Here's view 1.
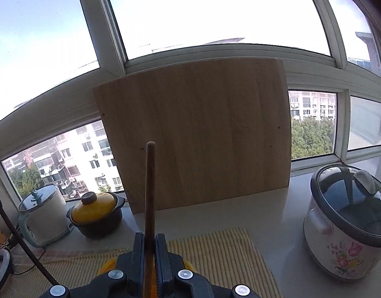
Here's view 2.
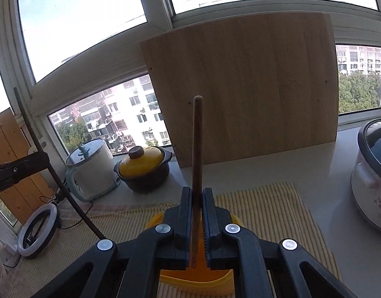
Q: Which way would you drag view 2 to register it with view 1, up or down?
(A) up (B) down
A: B
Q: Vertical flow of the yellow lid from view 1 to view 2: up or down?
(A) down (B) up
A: B
